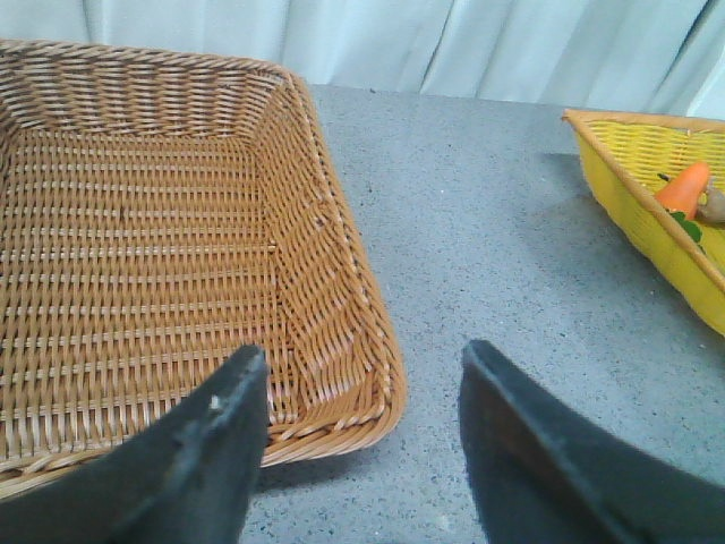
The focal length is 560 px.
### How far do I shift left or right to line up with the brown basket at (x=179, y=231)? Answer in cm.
left: 11.7 cm

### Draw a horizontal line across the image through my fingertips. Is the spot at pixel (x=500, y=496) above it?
no

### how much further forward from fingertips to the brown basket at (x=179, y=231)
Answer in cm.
25.5 cm

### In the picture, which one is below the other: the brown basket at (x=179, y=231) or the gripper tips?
the gripper tips

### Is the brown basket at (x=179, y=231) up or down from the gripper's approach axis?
down

